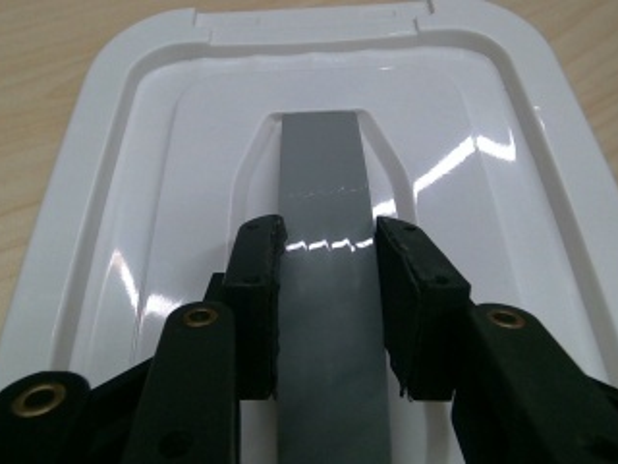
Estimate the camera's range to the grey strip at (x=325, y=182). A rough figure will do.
4 in.
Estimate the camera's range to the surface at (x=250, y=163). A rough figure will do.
5 in.
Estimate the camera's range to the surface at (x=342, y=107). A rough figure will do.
6 in.
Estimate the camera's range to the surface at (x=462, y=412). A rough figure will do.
3 in.
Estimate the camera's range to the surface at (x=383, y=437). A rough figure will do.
3 in.
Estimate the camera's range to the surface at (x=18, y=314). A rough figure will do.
5 in.
